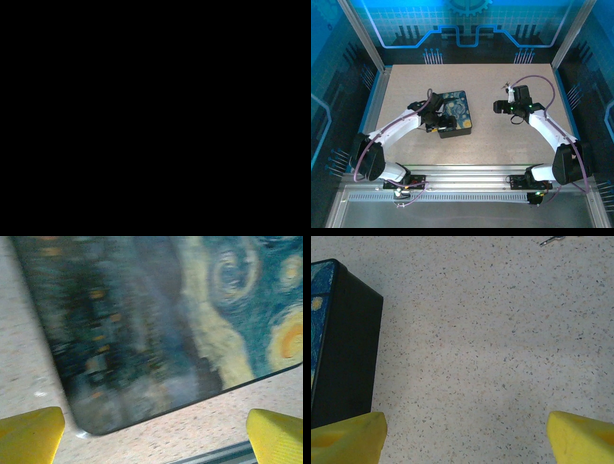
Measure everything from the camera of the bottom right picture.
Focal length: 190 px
the box @ (351, 345) depth - 23.1 cm
straight-line distance pixel (450, 358) to the box @ (351, 345) - 12.7 cm
range to pixel (577, 362) - 20.5 cm
est. distance pixel (352, 389) to pixel (544, 366) - 23.6 cm
farther item, pixel (450, 358) vs pixel (544, 366) - pixel (450, 358)
measured depth of pixel (455, 413) - 22.8 cm
pixel (352, 389) distance from lens - 23.1 cm
depth to pixel (554, 268) - 23.4 cm
